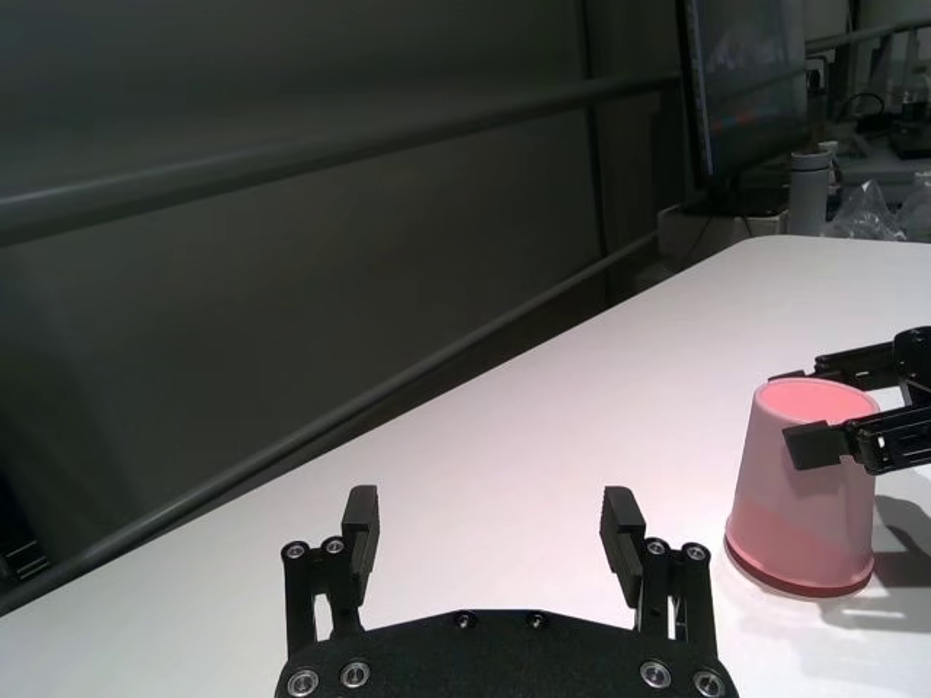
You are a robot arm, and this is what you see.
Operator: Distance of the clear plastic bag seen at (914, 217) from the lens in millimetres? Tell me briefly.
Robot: About 966 millimeters from the camera.
